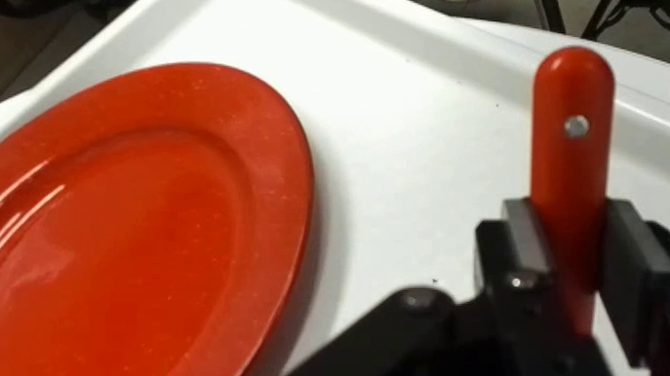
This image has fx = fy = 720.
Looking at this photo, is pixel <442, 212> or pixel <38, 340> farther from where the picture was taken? pixel <38, 340>
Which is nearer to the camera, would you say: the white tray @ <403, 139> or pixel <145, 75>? white tray @ <403, 139>
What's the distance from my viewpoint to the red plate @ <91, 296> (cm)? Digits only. 36.3
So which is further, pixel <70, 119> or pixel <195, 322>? pixel <70, 119>
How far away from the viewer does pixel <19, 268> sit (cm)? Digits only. 39.7
